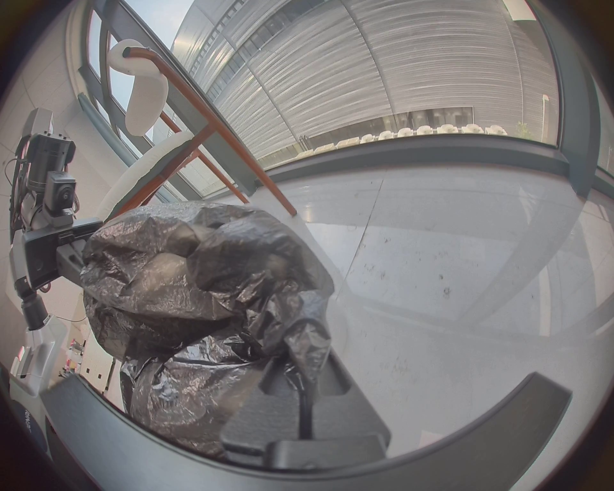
Between the spot at (350, 165) and the spot at (364, 164), how far is it? (in inches) Answer in a sentence.
It comes to 2.3 inches.
Between the spot at (297, 101) and the spot at (357, 281), how far is it? (in inches) Answer in a sentence.
It comes to 27.5 inches.
Between the spot at (423, 292) and the spot at (341, 333), how far is it? (in inches) Answer in a sentence.
It comes to 6.5 inches.
Please report the distance between the lens and the spot at (364, 164). (in inches) Tell me briefly.
21.8 inches from the camera.
